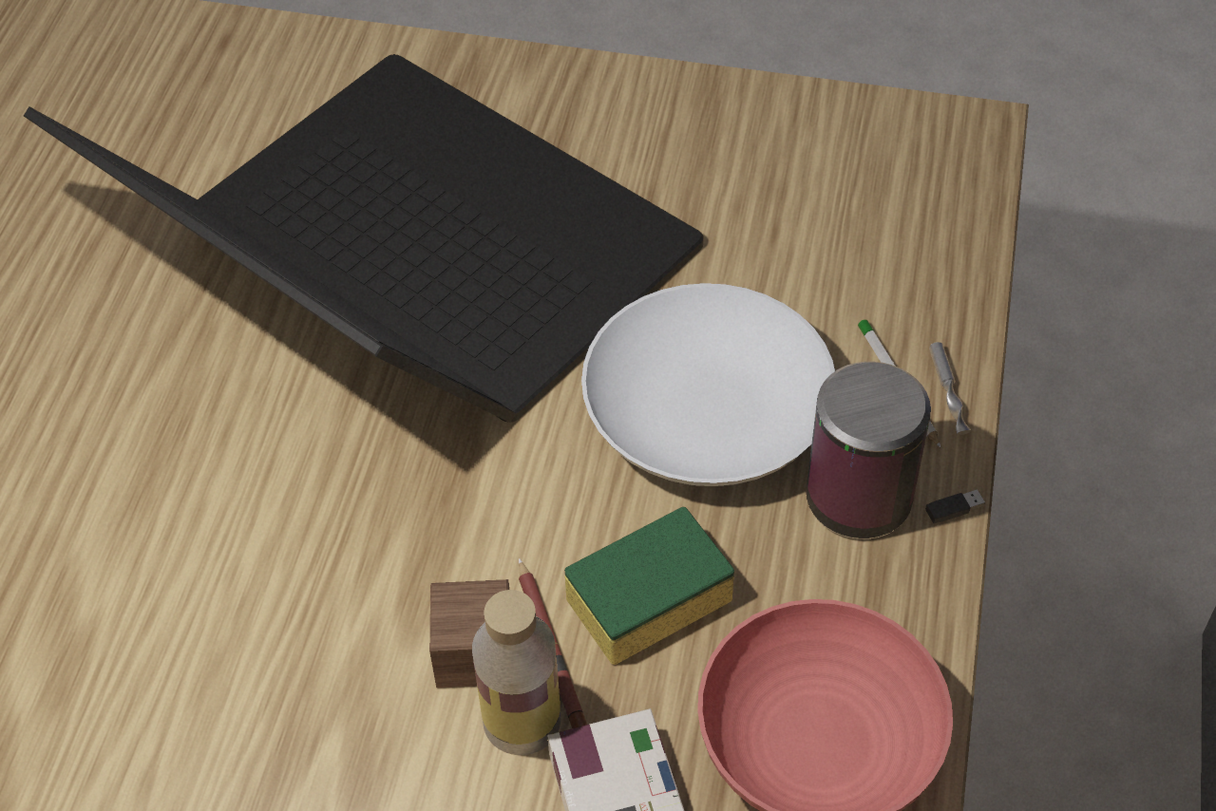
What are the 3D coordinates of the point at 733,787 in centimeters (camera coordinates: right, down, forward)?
(7.5, 22.9, 109.2)

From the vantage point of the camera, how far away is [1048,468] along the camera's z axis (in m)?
2.235

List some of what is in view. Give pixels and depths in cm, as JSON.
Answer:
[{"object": "USB stick", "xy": [954, 506], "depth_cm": 125.8}, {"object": "bowl", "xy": [825, 709], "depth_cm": 116.9}]

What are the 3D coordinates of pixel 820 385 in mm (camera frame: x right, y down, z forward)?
(151, -15, 1299)

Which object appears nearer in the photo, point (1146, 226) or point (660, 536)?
point (660, 536)

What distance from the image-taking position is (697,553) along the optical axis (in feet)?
3.943

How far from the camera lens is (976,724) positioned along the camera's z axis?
202.5cm

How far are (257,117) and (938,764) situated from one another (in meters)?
0.791

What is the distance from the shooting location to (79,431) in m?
1.320

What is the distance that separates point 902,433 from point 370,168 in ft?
1.709

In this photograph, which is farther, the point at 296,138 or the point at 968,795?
the point at 968,795

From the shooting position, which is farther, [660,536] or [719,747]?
[660,536]

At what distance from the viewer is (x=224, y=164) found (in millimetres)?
1485

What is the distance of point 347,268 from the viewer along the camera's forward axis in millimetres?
1396

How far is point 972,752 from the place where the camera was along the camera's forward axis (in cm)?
200.4

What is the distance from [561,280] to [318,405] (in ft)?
0.680

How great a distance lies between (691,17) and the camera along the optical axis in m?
2.756

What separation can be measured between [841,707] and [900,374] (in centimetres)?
22.0
